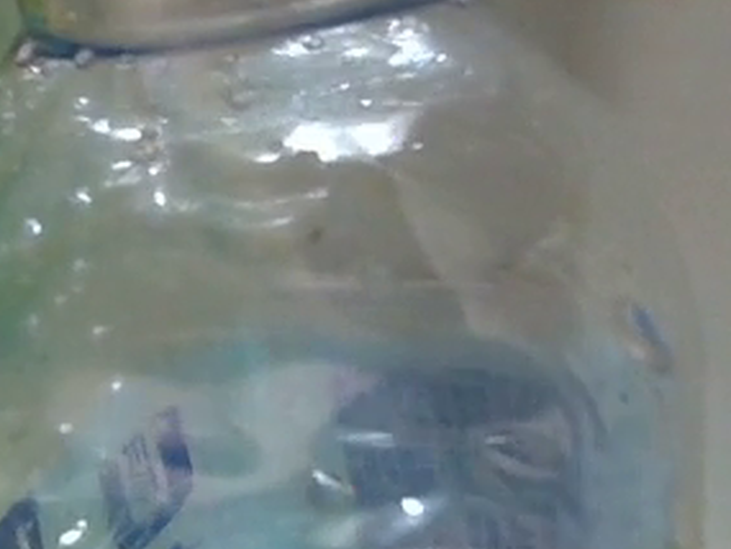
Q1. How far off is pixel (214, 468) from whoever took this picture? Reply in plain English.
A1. Close to 67 millimetres.

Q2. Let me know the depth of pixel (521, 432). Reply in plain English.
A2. Around 70 millimetres.

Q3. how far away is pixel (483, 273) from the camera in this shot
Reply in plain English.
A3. Somewhere near 76 millimetres.

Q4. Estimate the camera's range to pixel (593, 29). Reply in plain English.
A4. 87 millimetres, roughly.

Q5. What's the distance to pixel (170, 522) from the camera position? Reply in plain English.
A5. 66 millimetres.

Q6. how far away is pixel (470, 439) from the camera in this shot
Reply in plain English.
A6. I'd estimate 69 millimetres.

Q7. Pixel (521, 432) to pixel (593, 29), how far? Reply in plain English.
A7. ~38 millimetres

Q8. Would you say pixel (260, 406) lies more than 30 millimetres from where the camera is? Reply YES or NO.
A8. YES

